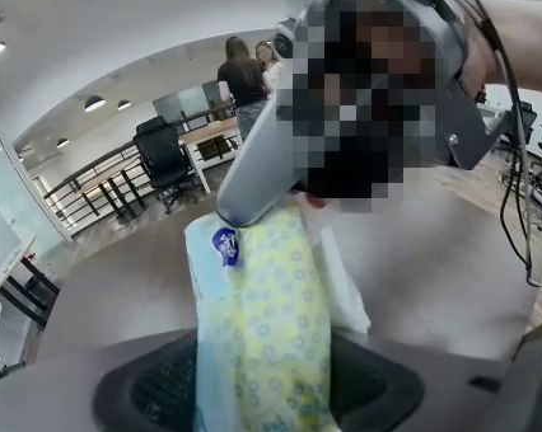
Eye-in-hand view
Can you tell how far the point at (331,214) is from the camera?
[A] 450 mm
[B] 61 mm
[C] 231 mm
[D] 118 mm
A
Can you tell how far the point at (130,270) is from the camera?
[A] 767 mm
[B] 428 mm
B
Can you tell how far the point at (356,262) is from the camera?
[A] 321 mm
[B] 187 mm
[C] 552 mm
A
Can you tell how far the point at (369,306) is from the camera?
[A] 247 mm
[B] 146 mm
A
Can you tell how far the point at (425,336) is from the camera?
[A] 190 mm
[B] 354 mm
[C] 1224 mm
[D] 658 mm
A
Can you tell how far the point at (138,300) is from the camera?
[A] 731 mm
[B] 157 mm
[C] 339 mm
C
